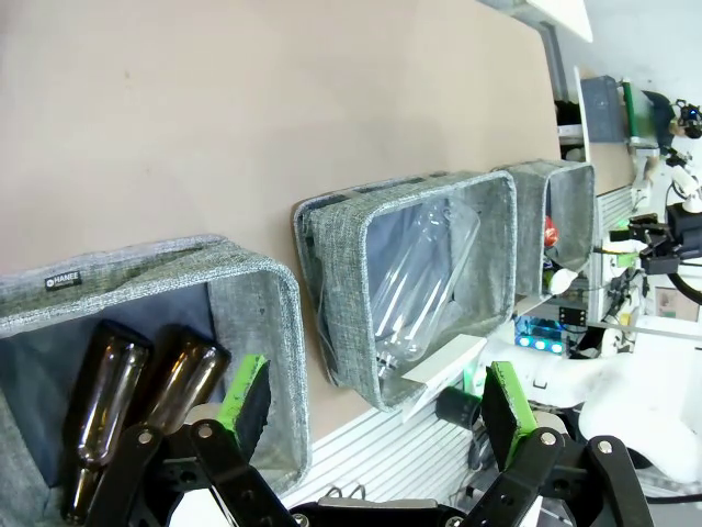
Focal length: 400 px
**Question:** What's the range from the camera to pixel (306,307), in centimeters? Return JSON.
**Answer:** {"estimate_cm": 42.7}

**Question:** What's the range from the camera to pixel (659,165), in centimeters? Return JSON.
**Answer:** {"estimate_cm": 211.3}

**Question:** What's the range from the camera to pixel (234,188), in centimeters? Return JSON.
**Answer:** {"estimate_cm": 36.6}

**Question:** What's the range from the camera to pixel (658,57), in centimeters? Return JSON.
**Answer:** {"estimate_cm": 210.0}

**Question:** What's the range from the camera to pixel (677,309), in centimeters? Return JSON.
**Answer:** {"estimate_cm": 205.0}

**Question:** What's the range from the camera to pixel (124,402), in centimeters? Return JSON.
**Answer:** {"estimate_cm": 28.4}

